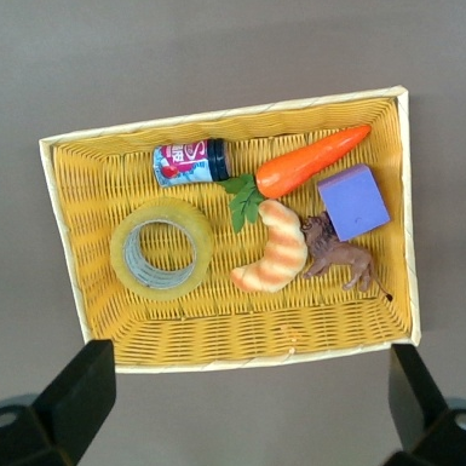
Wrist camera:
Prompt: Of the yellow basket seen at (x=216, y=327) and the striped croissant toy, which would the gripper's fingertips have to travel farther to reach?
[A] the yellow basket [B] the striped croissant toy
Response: A

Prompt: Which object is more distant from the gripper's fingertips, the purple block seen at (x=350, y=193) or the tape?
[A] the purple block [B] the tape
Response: B

